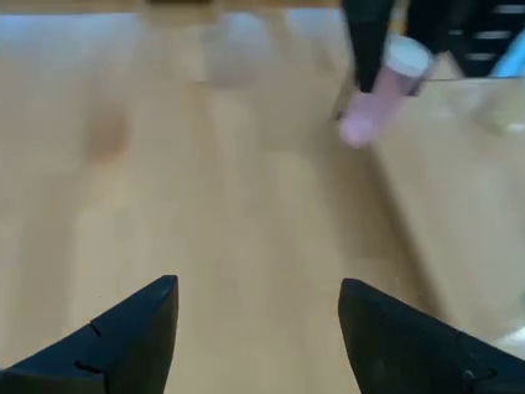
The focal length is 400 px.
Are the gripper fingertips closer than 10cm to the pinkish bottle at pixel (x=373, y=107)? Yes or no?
no
